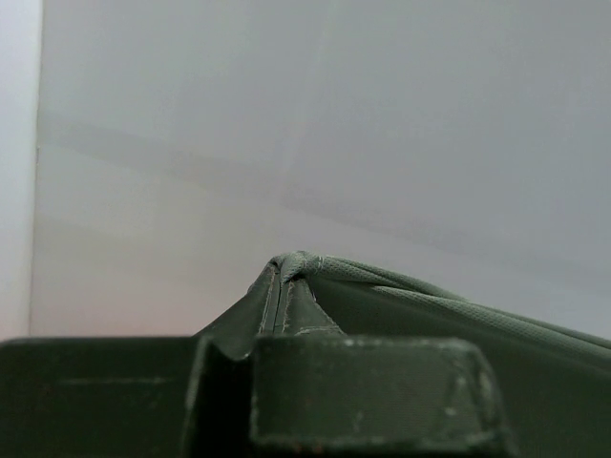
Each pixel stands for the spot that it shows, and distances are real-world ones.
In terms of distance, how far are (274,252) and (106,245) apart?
0.961 ft

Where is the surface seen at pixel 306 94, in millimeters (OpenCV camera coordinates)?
(13, -208, 566)

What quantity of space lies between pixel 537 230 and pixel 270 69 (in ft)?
1.80

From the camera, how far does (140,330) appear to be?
2.373 ft

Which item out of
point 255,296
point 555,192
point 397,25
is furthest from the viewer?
point 555,192

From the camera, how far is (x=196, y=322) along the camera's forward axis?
28.41 inches

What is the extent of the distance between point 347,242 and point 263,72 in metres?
0.32

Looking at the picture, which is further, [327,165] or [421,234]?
[421,234]

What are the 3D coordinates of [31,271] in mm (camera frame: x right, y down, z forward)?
(-464, 67, 644)

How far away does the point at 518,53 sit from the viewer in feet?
1.81

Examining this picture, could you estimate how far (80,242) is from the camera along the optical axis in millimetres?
646

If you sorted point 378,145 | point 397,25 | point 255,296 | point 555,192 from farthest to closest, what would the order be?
point 555,192, point 378,145, point 397,25, point 255,296

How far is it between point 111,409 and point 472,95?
0.66 m

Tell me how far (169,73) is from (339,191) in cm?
31.7

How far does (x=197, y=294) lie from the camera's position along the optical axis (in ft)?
2.29

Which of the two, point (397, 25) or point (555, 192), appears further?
point (555, 192)

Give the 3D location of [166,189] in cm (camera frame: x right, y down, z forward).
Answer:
(-21.6, -7.1, 61.5)

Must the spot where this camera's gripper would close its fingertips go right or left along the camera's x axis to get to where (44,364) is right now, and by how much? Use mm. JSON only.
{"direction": "left", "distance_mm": 17}

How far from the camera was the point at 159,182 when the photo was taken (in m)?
0.61

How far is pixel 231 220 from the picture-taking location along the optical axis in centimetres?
64.3

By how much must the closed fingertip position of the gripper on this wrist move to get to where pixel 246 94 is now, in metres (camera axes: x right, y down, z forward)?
(-0.072, -0.224, 0.412)

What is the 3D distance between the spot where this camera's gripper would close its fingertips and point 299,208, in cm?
49.4

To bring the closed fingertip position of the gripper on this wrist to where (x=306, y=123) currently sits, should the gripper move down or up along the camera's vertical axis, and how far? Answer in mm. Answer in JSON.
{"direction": "up", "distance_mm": 187}

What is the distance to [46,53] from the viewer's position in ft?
1.72

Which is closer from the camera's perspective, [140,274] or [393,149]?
[393,149]

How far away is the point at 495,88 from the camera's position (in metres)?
0.57

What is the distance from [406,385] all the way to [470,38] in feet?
2.09
